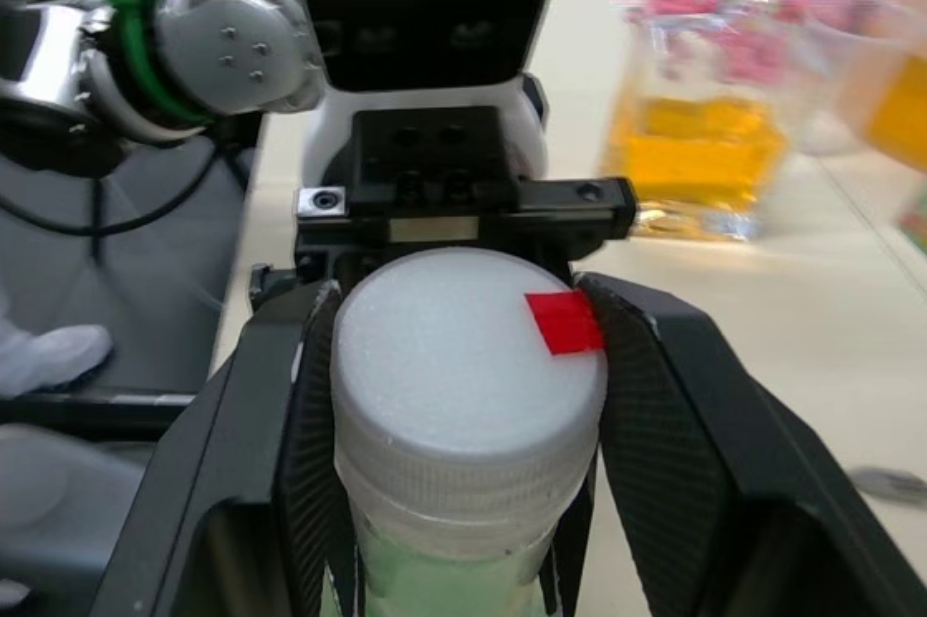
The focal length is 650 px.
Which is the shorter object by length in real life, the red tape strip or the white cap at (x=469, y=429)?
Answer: red tape strip
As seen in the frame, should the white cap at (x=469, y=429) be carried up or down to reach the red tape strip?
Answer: up
